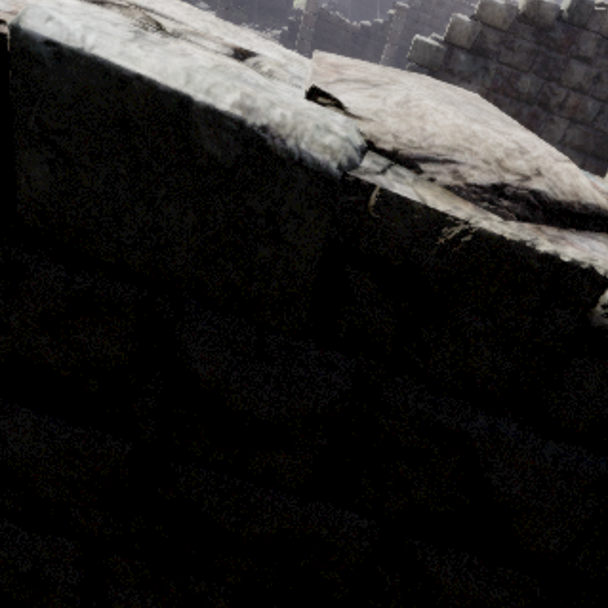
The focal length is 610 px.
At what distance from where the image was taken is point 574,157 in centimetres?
982

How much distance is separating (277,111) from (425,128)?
28 cm

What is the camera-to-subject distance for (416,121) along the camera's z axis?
1121mm

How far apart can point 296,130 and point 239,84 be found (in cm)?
13

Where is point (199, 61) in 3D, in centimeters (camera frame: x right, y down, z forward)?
(-15, -38, 108)

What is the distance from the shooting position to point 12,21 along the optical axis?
103 cm

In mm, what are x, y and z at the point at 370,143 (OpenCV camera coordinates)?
(131, -276, 1103)

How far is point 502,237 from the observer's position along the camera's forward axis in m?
0.96

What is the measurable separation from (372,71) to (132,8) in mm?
558

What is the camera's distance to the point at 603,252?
3.37 feet

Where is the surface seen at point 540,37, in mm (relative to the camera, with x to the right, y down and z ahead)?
(3681, -4026, 9210)

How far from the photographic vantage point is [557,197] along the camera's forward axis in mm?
1079

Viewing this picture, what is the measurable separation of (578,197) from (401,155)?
0.35 m

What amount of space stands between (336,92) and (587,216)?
1.70ft

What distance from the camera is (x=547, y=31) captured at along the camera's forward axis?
9089mm

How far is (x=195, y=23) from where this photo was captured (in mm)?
1498

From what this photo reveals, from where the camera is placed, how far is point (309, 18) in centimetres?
2608
